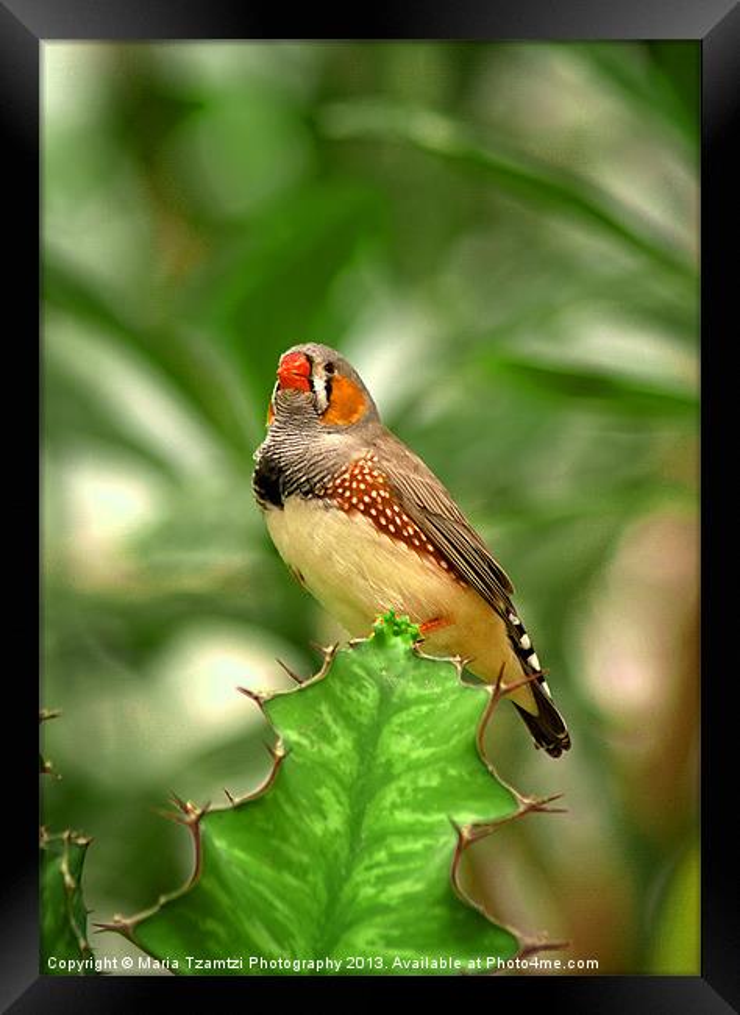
Estimate the physical length of the bird at 386,533 from the picture.
95 millimetres.
